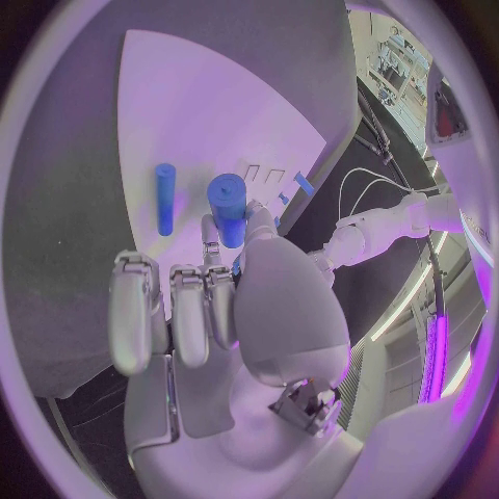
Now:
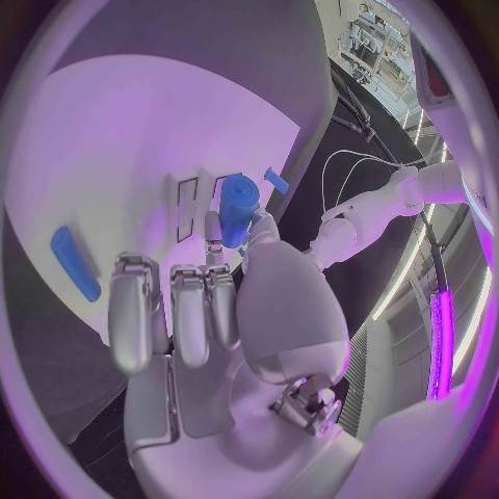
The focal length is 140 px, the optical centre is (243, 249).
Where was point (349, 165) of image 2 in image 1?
[366, 183]
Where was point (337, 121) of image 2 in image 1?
[358, 140]
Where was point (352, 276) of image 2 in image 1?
[357, 289]
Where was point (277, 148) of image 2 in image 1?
[307, 156]
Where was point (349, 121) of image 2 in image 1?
[370, 142]
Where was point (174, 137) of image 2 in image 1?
[251, 133]
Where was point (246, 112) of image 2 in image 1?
[294, 126]
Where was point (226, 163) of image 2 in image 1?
[273, 160]
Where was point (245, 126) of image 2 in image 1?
[291, 136]
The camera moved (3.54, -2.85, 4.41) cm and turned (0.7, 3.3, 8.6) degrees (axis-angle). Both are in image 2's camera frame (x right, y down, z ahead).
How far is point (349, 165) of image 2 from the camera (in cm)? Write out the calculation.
Same point in image 1: (366, 183)
Lens distortion: too large to triangulate
Estimated depth ~ 52.1 cm
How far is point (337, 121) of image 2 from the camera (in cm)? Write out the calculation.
Same point in image 1: (358, 140)
Lens distortion: too large to triangulate
Estimated depth ~ 45.0 cm
